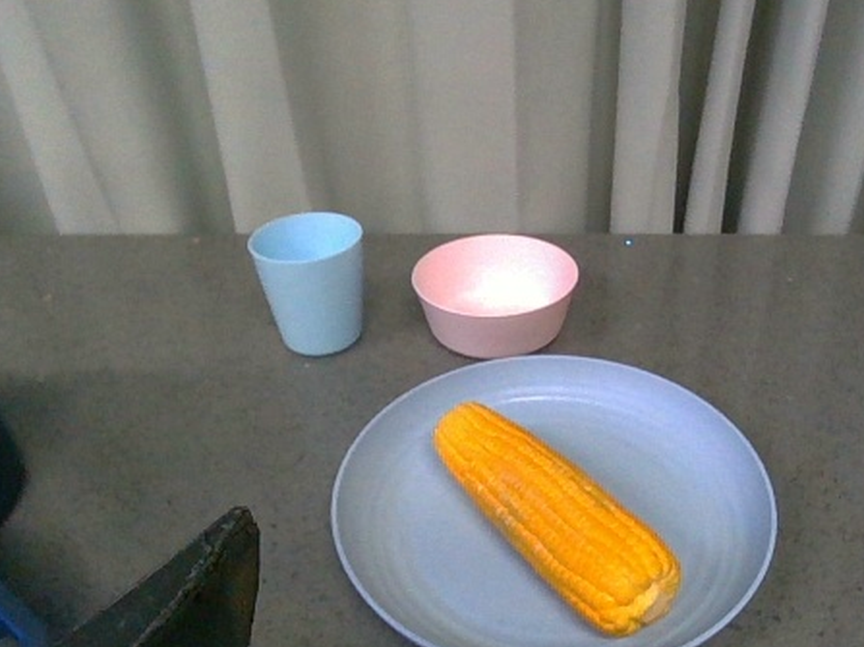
To pick up the corn, how wide is it across? Give it in mm. Tell me briefly.
The true width of the corn is 48 mm.
Depth estimate for the corn, please. Give it in mm. Tell me briefly.
The corn appears at a camera distance of 353 mm.
Ranking the curtain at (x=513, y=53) and the plate by distance from the camera, which comes out farther? Answer in a sentence.
Of the two, the curtain and the plate, the farther is the curtain.
